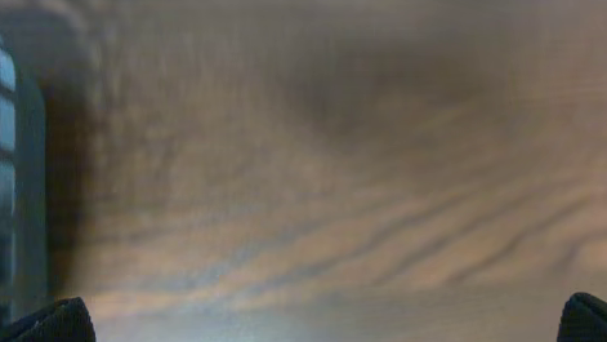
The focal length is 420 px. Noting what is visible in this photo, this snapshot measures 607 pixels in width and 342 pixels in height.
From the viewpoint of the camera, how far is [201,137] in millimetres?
283

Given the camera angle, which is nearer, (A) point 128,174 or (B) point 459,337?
(B) point 459,337

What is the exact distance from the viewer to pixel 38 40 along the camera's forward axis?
307mm

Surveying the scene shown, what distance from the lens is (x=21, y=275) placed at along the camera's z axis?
235 mm

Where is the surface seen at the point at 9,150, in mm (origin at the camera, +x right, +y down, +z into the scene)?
(-157, -11, 237)

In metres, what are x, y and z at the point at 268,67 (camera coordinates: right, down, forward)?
(-0.023, -0.070, 0.290)

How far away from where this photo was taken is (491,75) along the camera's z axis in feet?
0.909

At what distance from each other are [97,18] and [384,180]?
0.231 metres

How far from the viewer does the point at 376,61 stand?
28.5cm

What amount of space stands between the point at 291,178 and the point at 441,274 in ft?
0.367

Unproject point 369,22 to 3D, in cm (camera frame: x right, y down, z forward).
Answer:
(4.7, -10.4, 29.1)

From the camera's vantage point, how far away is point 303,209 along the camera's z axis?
0.268 m

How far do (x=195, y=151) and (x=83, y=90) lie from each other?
9.0cm

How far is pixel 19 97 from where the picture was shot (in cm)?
25.4

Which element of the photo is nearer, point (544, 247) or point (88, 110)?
point (544, 247)

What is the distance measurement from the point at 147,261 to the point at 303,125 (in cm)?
13.0

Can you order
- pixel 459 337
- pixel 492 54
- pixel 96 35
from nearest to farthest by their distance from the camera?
pixel 459 337
pixel 492 54
pixel 96 35

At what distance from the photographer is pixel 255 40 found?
0.966 feet

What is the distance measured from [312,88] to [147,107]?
11.1 cm

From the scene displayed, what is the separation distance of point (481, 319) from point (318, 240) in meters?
0.111

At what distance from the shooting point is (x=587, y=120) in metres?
0.266

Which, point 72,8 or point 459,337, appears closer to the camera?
point 459,337

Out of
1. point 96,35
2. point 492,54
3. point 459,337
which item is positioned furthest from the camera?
point 96,35
